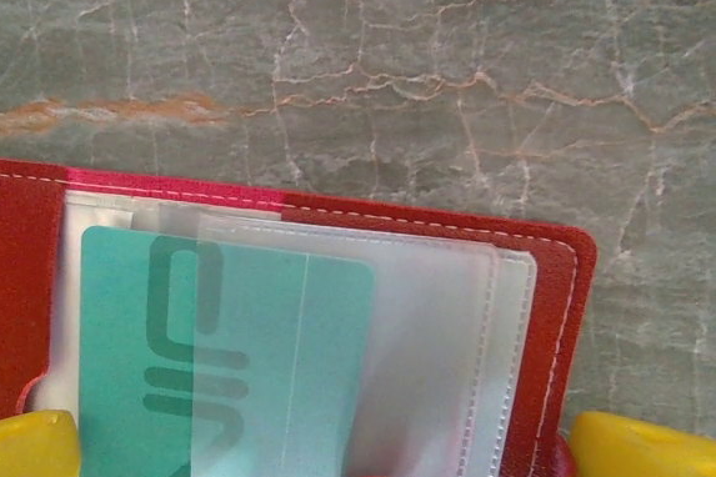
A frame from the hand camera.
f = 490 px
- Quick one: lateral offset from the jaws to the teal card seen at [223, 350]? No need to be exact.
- left: 2 cm
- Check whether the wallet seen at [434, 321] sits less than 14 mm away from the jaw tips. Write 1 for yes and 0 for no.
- 0
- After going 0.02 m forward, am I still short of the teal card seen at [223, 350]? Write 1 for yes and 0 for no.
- 0
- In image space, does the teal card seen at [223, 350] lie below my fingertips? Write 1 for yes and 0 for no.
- 0
